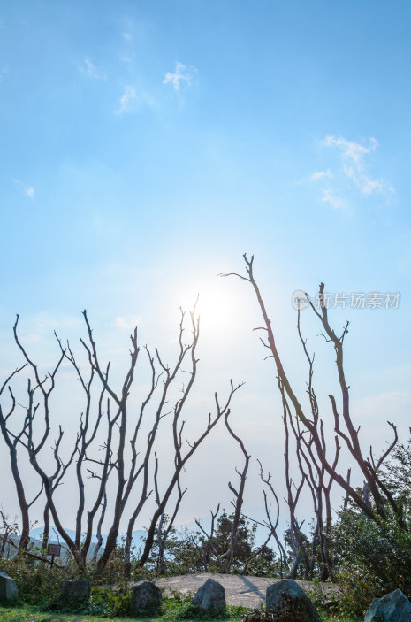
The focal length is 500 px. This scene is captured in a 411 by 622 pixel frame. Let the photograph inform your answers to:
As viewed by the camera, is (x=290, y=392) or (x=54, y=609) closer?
(x=54, y=609)

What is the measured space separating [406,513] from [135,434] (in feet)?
28.2

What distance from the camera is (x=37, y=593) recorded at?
37.4 feet

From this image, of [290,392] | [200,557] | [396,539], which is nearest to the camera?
[396,539]

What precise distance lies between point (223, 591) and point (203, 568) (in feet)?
27.2

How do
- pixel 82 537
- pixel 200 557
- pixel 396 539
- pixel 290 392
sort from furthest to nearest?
pixel 200 557 > pixel 82 537 > pixel 290 392 > pixel 396 539

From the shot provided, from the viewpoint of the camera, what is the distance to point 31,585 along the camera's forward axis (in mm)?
11585

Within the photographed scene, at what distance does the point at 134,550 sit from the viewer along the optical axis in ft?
48.1

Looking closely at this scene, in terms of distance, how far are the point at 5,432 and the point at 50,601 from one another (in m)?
5.80

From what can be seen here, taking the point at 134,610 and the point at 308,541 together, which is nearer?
the point at 134,610

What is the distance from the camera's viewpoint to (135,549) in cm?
1466

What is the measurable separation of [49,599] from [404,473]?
43.5 ft

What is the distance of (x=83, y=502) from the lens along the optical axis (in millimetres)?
14500

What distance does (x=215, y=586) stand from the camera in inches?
360

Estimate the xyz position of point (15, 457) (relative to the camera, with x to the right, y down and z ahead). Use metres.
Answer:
(-5.49, 4.26, 14.52)

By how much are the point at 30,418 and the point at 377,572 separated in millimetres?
10499

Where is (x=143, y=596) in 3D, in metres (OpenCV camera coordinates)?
(-1.12, 5.16, 9.15)

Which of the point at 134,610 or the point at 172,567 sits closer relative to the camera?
the point at 134,610

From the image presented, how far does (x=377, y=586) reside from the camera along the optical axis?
8.82 m

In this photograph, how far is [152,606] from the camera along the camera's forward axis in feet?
29.9

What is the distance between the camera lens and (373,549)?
8.89 metres

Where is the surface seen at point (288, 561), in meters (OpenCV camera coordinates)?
(3.06, 9.24, 18.76)

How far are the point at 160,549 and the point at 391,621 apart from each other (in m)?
9.79
